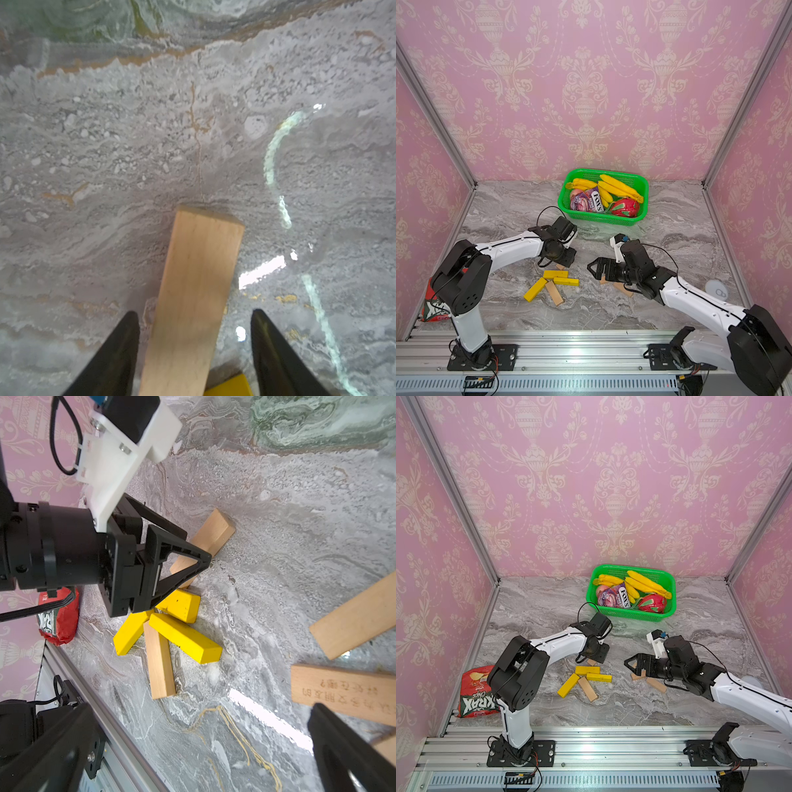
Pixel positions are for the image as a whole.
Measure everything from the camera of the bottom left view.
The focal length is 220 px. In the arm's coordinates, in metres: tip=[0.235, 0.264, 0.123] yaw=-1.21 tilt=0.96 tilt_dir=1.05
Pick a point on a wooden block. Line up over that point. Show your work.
Wooden block: pixel (361, 697)
Spot straight below the gripper: (287, 686)
Error right in the picture ≈ 0.045 m
Error up in the picture ≈ 0.000 m
Picture right, in the arm's axes = (cos(yaw), sin(yaw)) = (cos(-1.21), sin(-1.21)) = (0.353, -0.936)
Picture up, in the arm's axes = (-sin(yaw), cos(yaw)) = (0.936, 0.353)
Move = error right × picture right + error up × picture up = 0.045 × (0.353, -0.936) + 0.000 × (0.936, 0.353) = (0.016, -0.042) m
Goal = tip + move = (0.235, 0.264) + (0.016, -0.042) = (0.251, 0.222) m
Distance to move = √(0.016² + (-0.042)²) = 0.045 m
Lined up before moving (within 0.02 m)? 0.045 ≥ 0.02, so no
